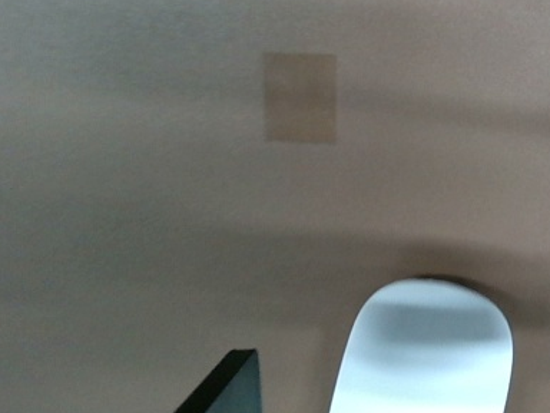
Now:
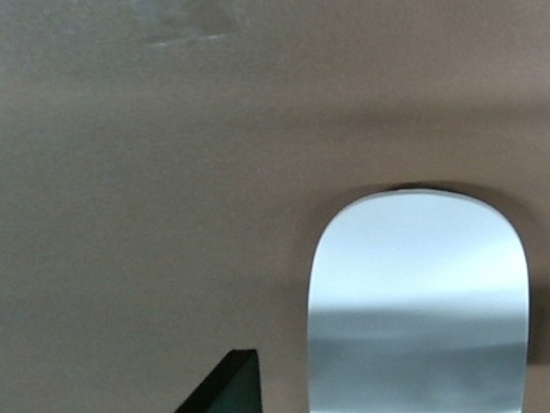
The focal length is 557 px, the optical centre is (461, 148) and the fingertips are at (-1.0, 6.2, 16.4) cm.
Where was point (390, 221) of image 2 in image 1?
[415, 299]
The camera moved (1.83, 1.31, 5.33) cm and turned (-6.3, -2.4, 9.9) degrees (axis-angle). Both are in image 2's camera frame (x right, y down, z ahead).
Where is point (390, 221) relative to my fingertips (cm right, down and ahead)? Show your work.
Match in image 1: (415, 299)
Lens distortion: small
Corrected for the turn = (415, 299) rotated by (6.3, 2.4, -9.9) degrees = (460, 238)
Parallax in x = 460 - 390 = 70 px
Pixels from centre = 460 - 461 = -1 px
Depth = (focal length * move right - pixels from centre * move ahead) / parallax = (557 * 1.83 - (-1) * 5.33) / 70 = (1019.31 - (-5.33)) / 70 = 1024.64 / 70 = 14.6 cm
Right of the camera = (x - centre x) * depth / focal length = (390 - 461) * 14.6 / 557 = -1.9 cm
Down from the camera = (y - centre y) * depth / focal length = (221 - 148) * 14.6 / 557 = 1.9 cm
Offset = (right, down, depth) - fingertips = (-1.9, 1.9, 14.6) - (-1.0, 6.2, 16.4) = (-0.9, -4.3, -1.8) cm
Would closing now pinch that exact spot? no
